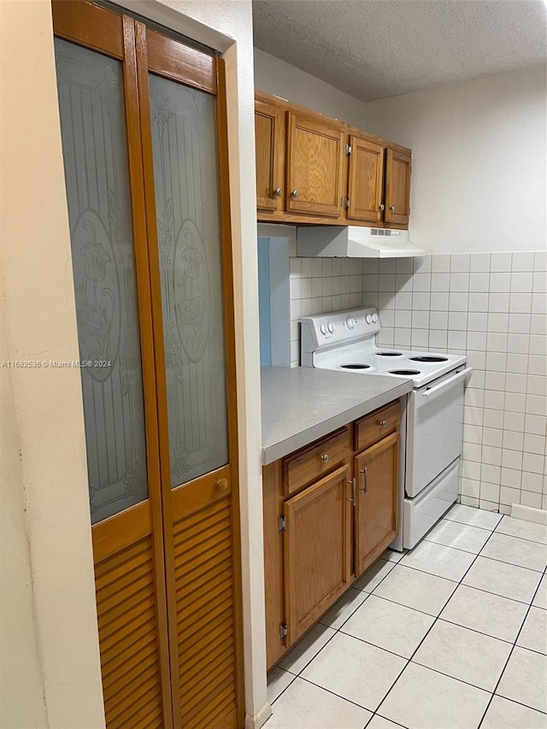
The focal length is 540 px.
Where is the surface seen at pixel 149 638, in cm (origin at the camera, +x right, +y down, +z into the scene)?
(-31, 69, 137)

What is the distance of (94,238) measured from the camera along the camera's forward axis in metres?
1.17

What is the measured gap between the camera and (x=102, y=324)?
121cm

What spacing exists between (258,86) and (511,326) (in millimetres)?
1857

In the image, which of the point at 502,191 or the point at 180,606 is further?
the point at 502,191

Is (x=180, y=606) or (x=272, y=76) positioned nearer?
(x=180, y=606)

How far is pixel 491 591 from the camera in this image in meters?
2.49

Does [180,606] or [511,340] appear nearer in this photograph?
[180,606]

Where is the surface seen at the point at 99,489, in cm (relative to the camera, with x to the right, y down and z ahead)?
(-39, 28, 123)

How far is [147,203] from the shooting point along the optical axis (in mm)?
1268

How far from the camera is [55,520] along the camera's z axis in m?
1.01

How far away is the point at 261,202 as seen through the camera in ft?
6.96

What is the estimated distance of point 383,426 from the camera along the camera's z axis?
2490mm

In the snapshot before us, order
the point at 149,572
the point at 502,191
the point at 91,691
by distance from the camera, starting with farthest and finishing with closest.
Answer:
the point at 502,191
the point at 149,572
the point at 91,691

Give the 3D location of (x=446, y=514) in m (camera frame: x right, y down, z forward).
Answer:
(1.04, 0.90, 3.26)

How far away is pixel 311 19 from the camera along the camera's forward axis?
7.17ft

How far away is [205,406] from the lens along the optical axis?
4.95 ft

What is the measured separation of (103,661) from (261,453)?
68 centimetres

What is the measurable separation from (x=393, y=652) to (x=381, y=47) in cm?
261

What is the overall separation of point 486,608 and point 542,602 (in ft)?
0.86

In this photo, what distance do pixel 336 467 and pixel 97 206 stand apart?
140cm

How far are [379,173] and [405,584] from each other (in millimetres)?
2088

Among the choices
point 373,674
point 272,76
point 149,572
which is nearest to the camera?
point 149,572
